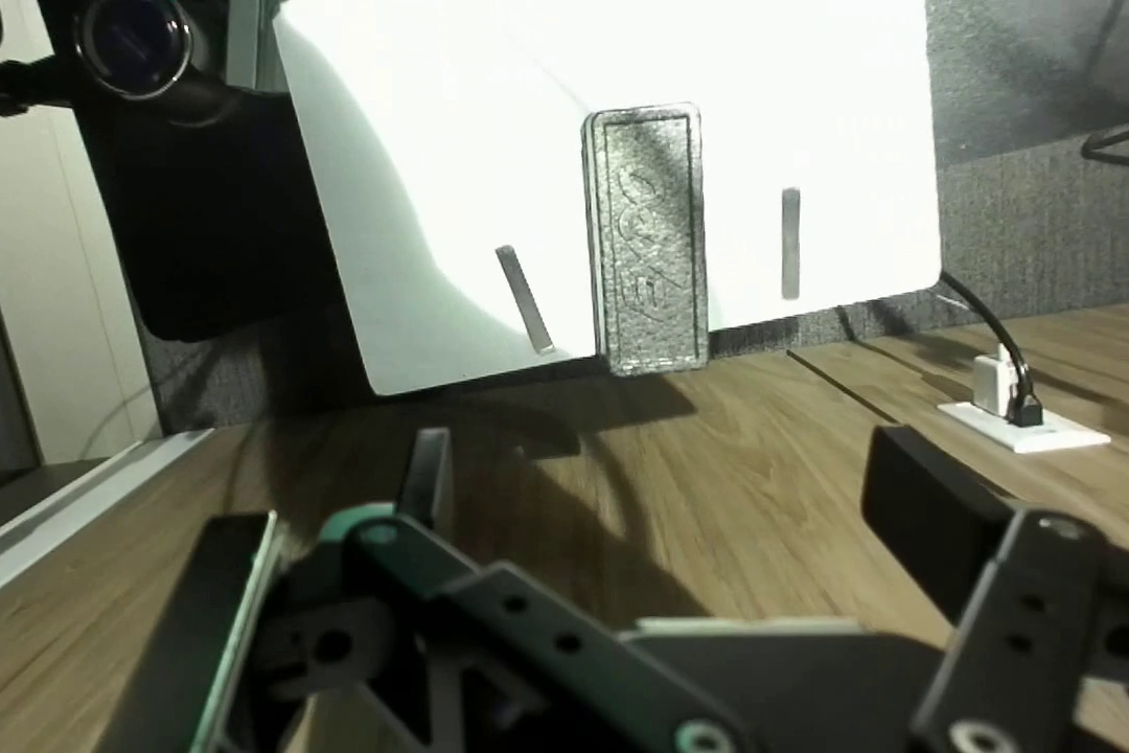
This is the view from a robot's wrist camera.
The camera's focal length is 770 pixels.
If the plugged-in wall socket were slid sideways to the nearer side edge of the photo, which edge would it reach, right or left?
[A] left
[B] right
[B] right
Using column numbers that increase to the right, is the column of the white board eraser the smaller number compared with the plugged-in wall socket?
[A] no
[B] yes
[B] yes
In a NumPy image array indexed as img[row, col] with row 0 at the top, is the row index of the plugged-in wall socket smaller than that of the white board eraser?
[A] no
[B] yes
[A] no
